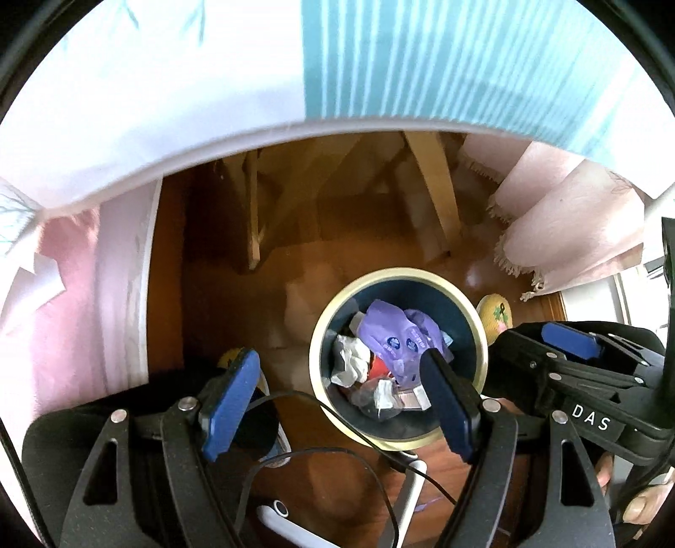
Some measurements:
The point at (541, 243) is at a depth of 396 millimeters.
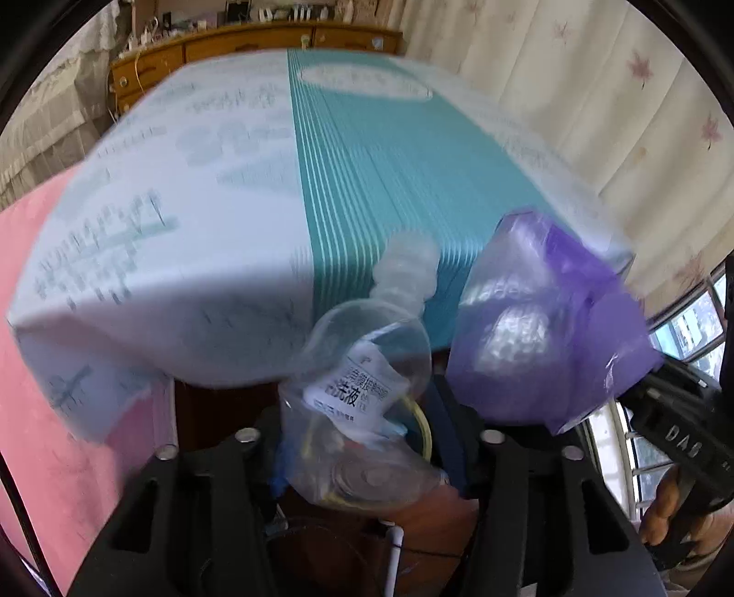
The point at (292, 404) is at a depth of 83 millimeters.
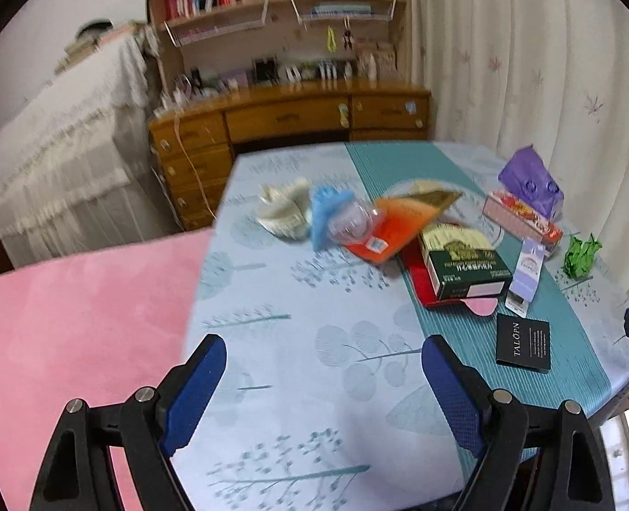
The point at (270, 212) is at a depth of 351 millimeters.
